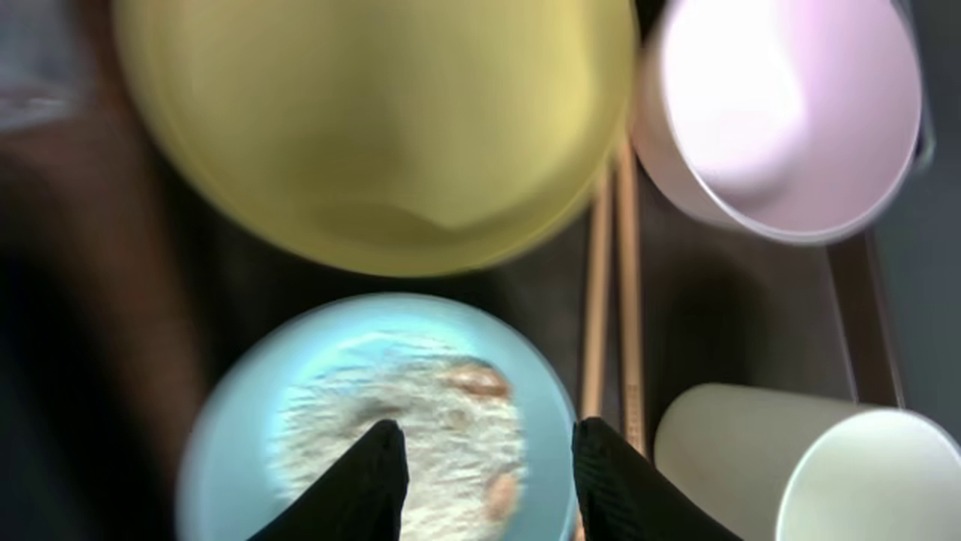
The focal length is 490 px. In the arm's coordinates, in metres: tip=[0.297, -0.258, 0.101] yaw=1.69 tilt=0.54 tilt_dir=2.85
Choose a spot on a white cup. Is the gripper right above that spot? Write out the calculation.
White cup: pixel (778, 107)
Going straight down, the gripper lands at: (424, 370)
Error right in the image ≈ 0.163 m
Error up in the image ≈ 0.117 m
Image right, in the arm's axes = (cos(yaw), sin(yaw)) = (cos(1.69), sin(1.69)) = (-0.119, 0.993)
Image up, in the arm's axes = (-sin(yaw), cos(yaw)) = (-0.993, -0.119)
Move = error right · image right + error up · image up = 0.163 · (-0.119, 0.993) + 0.117 · (-0.993, -0.119) = (-0.136, 0.148) m
New position = tip + move = (0.297, -0.258) + (-0.136, 0.148) = (0.161, -0.110) m
Distance to move = √((-0.136)² + 0.148²) = 0.201 m
Lined up (within 0.02 m)? 0.201 ≥ 0.02, so no
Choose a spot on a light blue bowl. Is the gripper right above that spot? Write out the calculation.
Light blue bowl: pixel (228, 502)
Going straight down, the gripper lands at: (424, 370)
Error right in the image ≈ -0.067 m
Error up in the image ≈ -0.044 m
Image right, in the arm's axes = (cos(yaw), sin(yaw)) = (cos(1.69), sin(1.69)) = (-0.119, 0.993)
Image up, in the arm's axes = (-sin(yaw), cos(yaw)) = (-0.993, -0.119)
Move = error right · image right + error up · image up = -0.067 · (-0.119, 0.993) + (-0.044) · (-0.993, -0.119) = (0.052, -0.061) m
New position = tip + move = (0.297, -0.258) + (0.052, -0.061) = (0.349, -0.319) m
Distance to move = √(0.052² + (-0.061)²) = 0.080 m
Lined up (within 0.02 m)? 0.080 ≥ 0.02, so no
